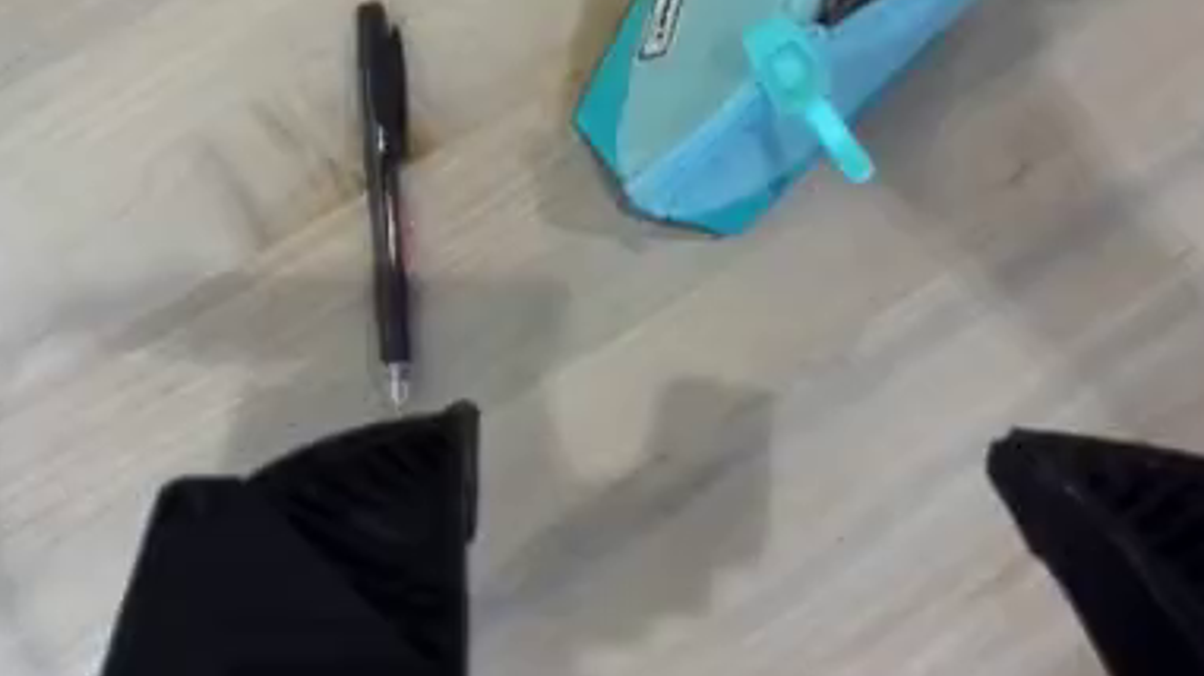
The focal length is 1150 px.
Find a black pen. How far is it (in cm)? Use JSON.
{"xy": [380, 48], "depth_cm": 40.5}
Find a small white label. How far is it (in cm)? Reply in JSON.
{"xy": [668, 4], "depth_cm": 38.6}
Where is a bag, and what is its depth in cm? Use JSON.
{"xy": [731, 83], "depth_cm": 34.4}
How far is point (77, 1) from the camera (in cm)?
40.0
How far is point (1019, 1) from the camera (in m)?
0.453
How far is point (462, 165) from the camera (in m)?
0.418
